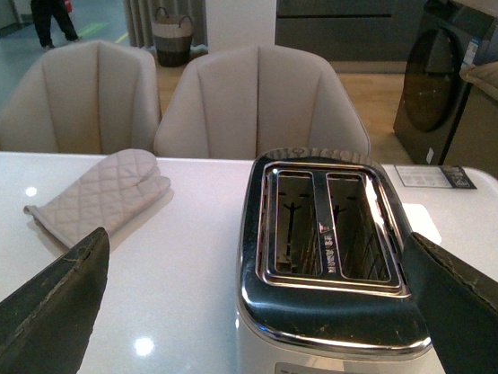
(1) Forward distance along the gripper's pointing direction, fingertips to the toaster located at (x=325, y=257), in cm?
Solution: around 14.2 cm
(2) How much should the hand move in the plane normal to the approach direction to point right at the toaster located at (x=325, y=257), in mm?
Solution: right by 74 mm; down by 147 mm
